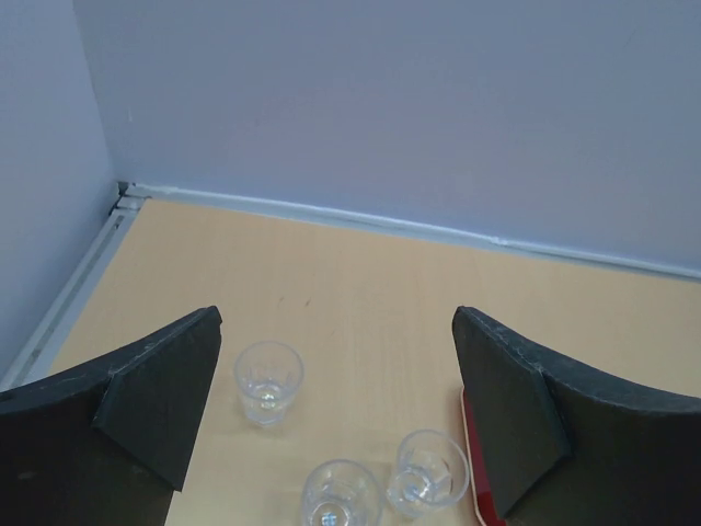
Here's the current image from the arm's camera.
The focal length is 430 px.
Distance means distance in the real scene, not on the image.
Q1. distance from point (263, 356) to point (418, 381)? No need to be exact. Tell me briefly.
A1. About 18 cm, straight-line.

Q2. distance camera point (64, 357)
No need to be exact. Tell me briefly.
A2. 43 cm, roughly.

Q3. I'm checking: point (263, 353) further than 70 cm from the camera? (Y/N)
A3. N

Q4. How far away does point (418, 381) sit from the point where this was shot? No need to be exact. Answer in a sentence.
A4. That's 49 cm.

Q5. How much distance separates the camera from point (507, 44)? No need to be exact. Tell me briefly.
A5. Somewhere near 50 cm.

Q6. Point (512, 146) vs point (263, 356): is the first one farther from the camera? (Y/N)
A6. Y

